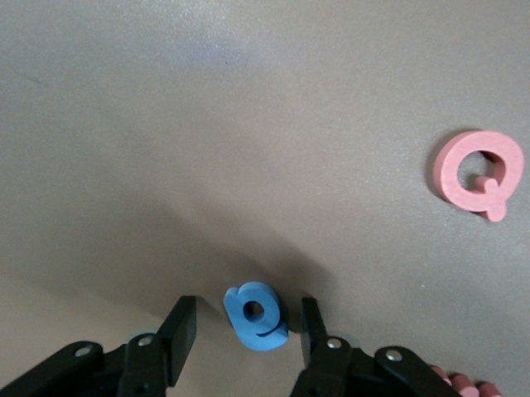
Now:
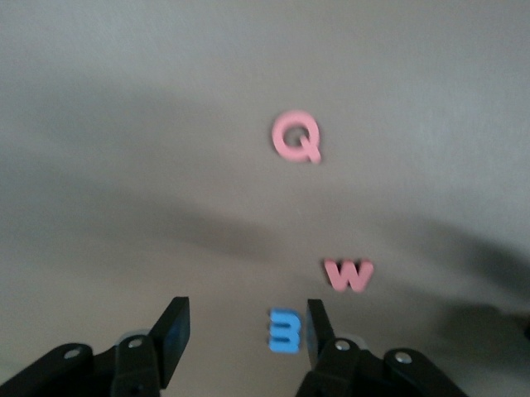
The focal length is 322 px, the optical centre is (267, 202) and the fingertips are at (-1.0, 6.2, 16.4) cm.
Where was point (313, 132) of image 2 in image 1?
[511, 169]
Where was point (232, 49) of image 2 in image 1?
out of view
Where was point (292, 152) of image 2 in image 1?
[463, 195]
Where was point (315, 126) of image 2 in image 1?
[517, 160]
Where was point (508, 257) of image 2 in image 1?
out of view
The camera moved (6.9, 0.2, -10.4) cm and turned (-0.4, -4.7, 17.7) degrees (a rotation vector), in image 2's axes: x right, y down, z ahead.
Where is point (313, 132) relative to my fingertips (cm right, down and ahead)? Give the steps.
Same point in image 1: (511, 169)
Lens distortion: small
Without the rotation = (511, 169) rotated by (0.4, 4.7, -17.7) degrees = (531, 83)
Disparity in x = 531 - 313 = 218 px
Pixels from centre = 531 - 267 = 264 px
Depth = (focal length × move right - pixels from centre × move ahead) / disparity = (322 × 6.9 - 264 × (-10.4)) / 218 = (2221.8 - (-2745.6)) / 218 = 4967.4 / 218 = 22.8 cm
Right of the camera = (x - centre x) × depth / focal length = (313 - 267) × 22.8 / 322 = 3.3 cm
Down from the camera = (y - centre y) × depth / focal length = (132 - 202) × 22.8 / 322 = -5.0 cm
Offset = (right, down, depth) - fingertips = (3.3, -5.0, 22.8) - (-1.0, 6.2, 16.4) = (4.3, -11.2, 6.4) cm
Between the fingers? no
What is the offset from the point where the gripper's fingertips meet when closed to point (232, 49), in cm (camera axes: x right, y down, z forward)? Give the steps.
Same point in image 1: out of view, so can't triangulate
Depth ≈ 21.5 cm
Right of the camera = (x - centre x) × depth / focal length = (232 - 267) × 21.5 / 322 = -2.3 cm
Down from the camera = (y - centre y) × depth / focal length = (49 - 202) × 21.5 / 322 = -10.2 cm
Offset = (right, down, depth) - fingertips = (-2.3, -10.2, 21.5) - (-1.0, 6.2, 16.4) = (-1.3, -16.4, 5.1) cm
Between the fingers? no
